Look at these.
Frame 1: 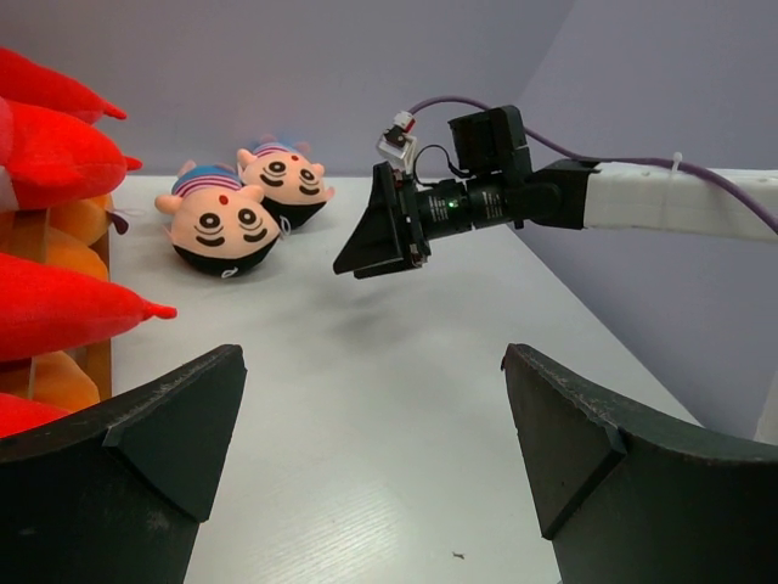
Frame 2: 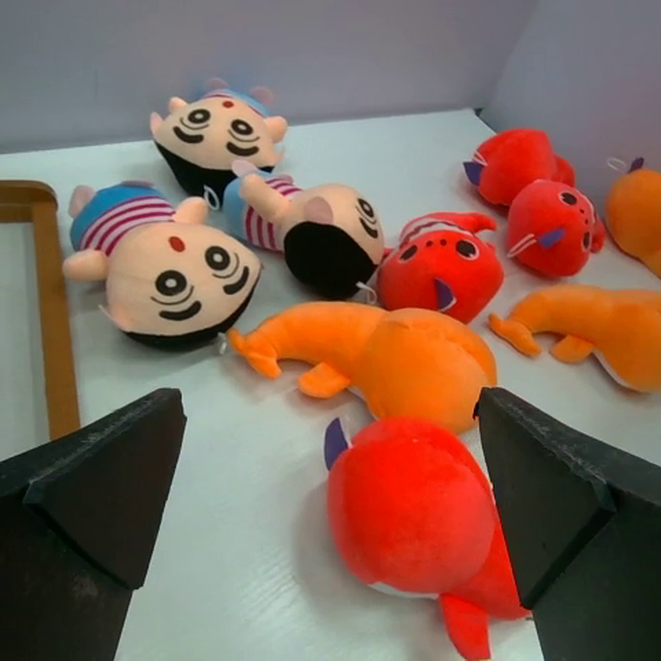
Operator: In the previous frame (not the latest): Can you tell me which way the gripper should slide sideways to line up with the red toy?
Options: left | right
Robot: left
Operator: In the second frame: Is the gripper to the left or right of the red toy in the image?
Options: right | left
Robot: left
